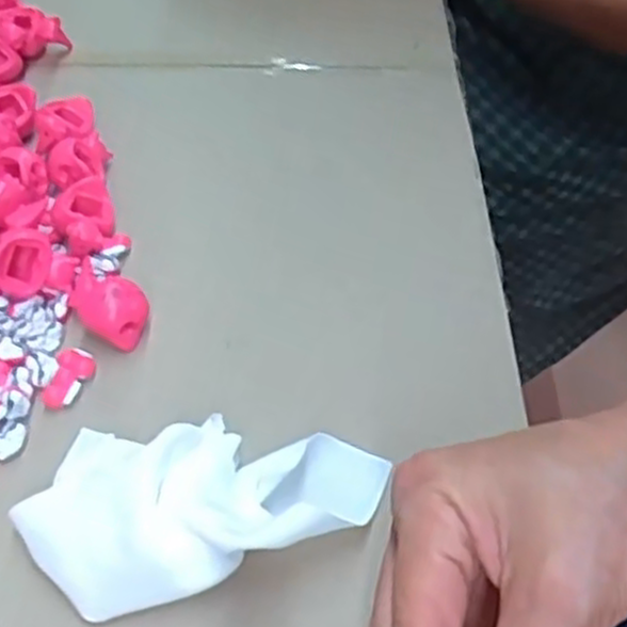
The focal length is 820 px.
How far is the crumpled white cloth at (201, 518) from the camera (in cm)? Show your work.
Opposite edges: (33, 563), (384, 459)
Real span ≈ 11.8 cm
Span in pixels = √((384 − 33)² + (563 − 459)²) = 366 px
Distance from the camera = focal length × real span / span in pixels = 820 × 11.8 / 366 = 26.4 cm
